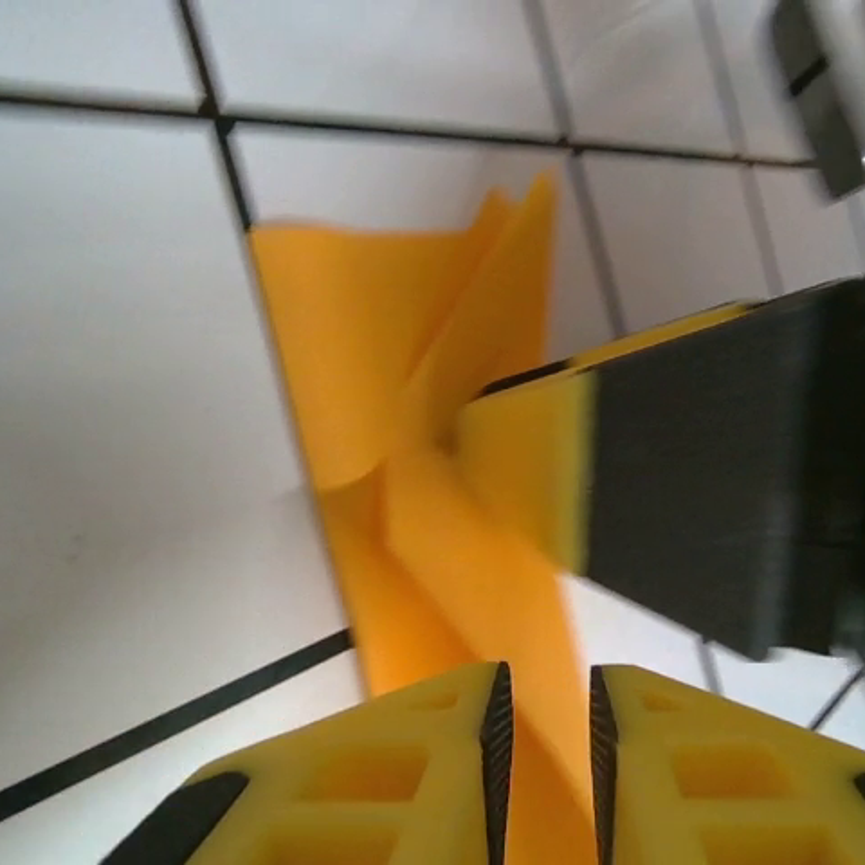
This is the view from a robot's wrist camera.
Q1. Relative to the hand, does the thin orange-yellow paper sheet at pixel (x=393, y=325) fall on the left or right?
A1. left

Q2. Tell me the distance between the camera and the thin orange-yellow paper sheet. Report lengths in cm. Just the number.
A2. 15.0

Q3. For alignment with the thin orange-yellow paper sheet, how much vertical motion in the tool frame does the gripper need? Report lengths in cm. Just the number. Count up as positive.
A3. 2.6

